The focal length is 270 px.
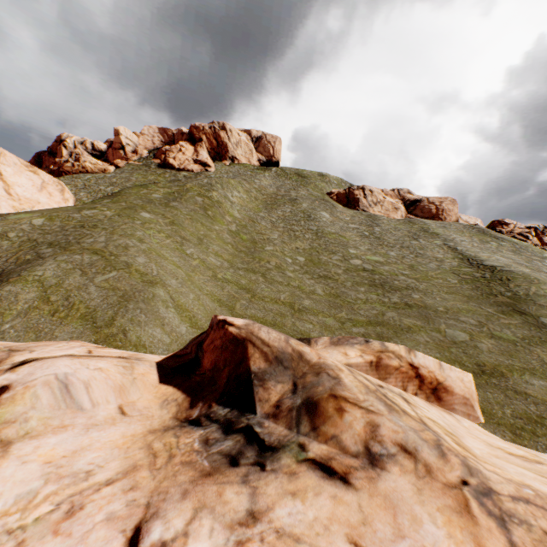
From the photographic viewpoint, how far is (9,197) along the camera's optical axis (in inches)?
855

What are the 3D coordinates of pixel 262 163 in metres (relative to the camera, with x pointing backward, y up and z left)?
(-76.25, 30.62, 2.98)

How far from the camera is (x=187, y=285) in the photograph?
15469mm

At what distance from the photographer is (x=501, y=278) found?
2339 cm

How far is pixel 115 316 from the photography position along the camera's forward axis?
11500 mm

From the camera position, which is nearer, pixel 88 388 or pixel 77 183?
pixel 88 388

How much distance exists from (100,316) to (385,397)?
11076 mm

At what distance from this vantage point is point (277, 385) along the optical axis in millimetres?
7789

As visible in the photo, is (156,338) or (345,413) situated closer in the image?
(345,413)

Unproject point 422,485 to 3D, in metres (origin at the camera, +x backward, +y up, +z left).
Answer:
(-5.00, -3.87, -2.73)

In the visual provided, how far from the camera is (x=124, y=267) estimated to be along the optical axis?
14164 millimetres

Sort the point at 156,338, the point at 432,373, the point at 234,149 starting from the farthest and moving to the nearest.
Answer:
the point at 234,149 → the point at 156,338 → the point at 432,373

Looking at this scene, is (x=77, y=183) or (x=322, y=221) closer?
(x=322, y=221)

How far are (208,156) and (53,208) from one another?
1931 inches

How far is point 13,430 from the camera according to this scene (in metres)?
5.64

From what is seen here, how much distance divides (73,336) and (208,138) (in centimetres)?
6993

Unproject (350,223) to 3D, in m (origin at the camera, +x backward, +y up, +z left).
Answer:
(-43.62, 7.98, -12.34)

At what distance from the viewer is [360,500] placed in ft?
15.6

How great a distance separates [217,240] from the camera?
2541 cm

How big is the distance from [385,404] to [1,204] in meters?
29.0

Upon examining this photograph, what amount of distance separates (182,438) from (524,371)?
594 inches

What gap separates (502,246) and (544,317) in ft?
78.0

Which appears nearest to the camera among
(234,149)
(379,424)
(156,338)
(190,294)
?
(379,424)
